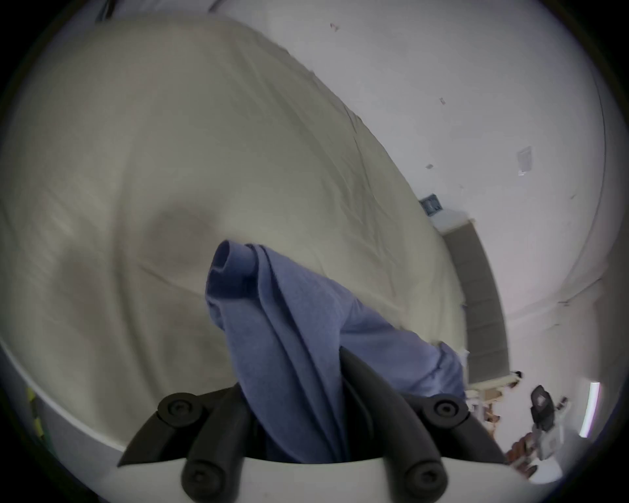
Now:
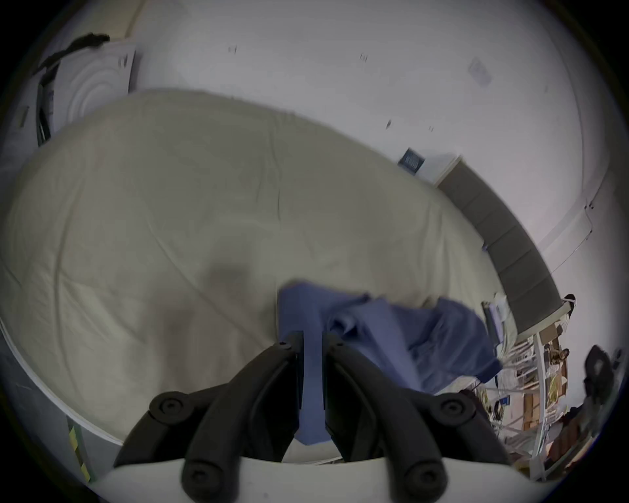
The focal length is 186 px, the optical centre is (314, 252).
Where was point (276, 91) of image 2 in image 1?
[351, 91]
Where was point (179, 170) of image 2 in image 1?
[304, 155]
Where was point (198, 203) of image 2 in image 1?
[332, 211]
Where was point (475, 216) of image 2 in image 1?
[464, 275]
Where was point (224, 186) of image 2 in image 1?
[345, 199]
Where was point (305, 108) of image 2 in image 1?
[369, 119]
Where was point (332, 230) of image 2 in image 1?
[400, 269]
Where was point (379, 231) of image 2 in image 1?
[417, 275]
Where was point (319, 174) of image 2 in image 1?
[390, 208]
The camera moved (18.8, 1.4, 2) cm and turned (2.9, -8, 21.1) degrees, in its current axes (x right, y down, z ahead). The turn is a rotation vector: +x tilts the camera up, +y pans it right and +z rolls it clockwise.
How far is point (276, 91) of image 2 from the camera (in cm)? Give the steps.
Same point in image 1: (351, 91)
Lens distortion: too large to triangulate
Depth by eye ≈ 72.8 cm
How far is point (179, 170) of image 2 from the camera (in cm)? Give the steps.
Same point in image 1: (304, 155)
Lens distortion: too large to triangulate
Depth by eye ≈ 22.5 cm
